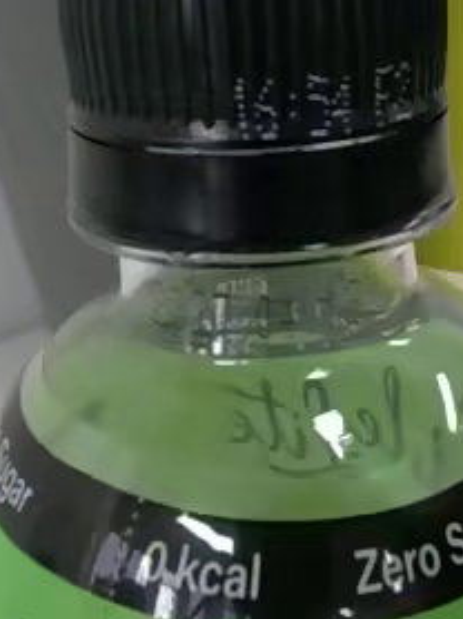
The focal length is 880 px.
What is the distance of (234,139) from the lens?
0.076 metres

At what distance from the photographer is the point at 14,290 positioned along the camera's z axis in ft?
1.543

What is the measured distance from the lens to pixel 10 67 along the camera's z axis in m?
0.308

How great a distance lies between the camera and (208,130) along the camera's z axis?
7.6 cm

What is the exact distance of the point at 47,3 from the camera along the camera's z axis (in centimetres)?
28.3

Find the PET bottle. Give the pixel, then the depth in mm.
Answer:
(281,591), 75 mm

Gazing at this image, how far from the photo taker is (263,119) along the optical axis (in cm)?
7.5

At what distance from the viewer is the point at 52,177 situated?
0.326 meters

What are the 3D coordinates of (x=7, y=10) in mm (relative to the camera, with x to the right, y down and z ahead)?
(-73, -99, 293)

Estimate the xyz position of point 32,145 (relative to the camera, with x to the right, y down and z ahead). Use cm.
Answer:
(-7.2, -6.0, 32.4)

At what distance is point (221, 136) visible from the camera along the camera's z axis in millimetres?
76

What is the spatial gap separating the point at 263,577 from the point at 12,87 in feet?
0.886
